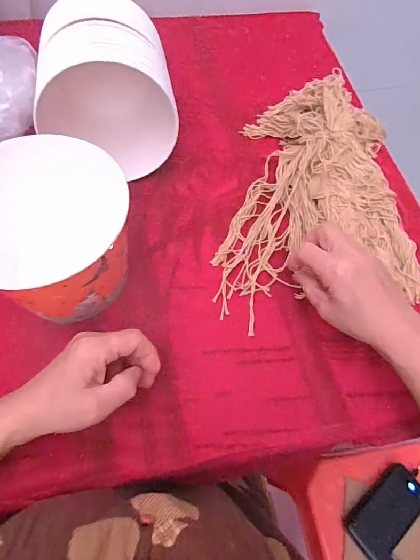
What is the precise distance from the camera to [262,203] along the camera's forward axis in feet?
1.545

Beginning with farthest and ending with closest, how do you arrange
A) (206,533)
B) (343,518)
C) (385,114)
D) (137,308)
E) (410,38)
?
(385,114)
(410,38)
(343,518)
(137,308)
(206,533)

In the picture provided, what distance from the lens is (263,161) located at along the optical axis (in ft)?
1.670

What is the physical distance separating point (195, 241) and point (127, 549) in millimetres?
314

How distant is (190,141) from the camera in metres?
0.507

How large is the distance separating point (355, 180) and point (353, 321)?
0.244 m

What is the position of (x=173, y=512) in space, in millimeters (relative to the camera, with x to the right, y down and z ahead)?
(-29, 185, 274)

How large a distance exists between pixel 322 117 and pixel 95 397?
485 mm

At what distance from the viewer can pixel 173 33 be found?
2.030 ft

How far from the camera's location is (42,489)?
12.24 inches

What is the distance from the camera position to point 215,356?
37.6 cm

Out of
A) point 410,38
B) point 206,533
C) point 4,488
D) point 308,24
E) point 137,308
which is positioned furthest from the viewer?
point 410,38

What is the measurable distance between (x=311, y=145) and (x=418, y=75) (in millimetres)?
1630

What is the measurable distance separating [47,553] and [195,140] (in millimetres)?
496

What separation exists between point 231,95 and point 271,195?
22.5cm

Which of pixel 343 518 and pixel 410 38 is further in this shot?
pixel 410 38

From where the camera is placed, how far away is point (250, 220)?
0.459m

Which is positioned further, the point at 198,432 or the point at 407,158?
the point at 407,158

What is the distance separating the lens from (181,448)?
0.334 meters

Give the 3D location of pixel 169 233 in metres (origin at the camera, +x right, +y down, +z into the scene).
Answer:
(-0.053, -0.062, 0.438)

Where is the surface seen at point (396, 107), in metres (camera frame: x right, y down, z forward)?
(0.967, -0.898, 1.757)

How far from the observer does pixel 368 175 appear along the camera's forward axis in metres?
0.469

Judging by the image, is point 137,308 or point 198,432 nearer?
point 198,432
